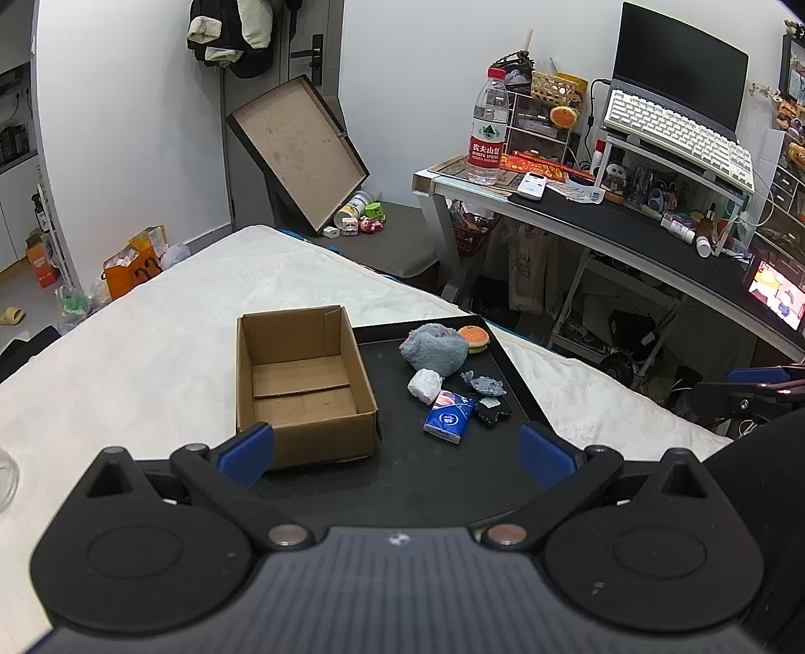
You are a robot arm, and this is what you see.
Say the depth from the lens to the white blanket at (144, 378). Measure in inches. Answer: ~20.6 inches.
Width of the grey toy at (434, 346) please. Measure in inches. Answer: ~3.5 inches.
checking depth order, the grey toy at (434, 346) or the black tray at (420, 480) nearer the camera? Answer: The black tray.
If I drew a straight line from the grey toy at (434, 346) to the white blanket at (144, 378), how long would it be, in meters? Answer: ~0.482 meters.
